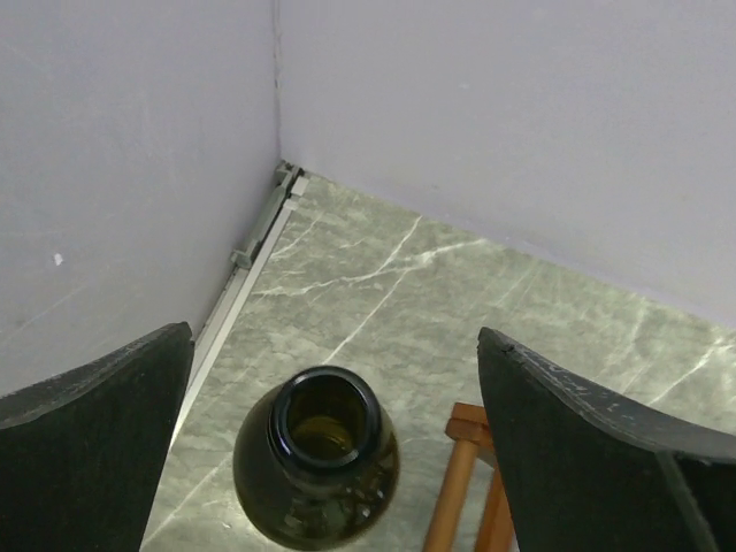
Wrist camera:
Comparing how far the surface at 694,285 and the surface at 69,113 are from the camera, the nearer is the surface at 69,113.
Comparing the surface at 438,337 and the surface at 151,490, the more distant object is the surface at 438,337.
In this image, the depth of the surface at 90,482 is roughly 91 mm.
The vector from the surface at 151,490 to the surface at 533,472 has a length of 90 mm.
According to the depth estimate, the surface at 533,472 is 105 mm from the camera.
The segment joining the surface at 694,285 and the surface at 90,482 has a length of 498 mm.
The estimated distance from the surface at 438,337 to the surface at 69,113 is 324 mm.
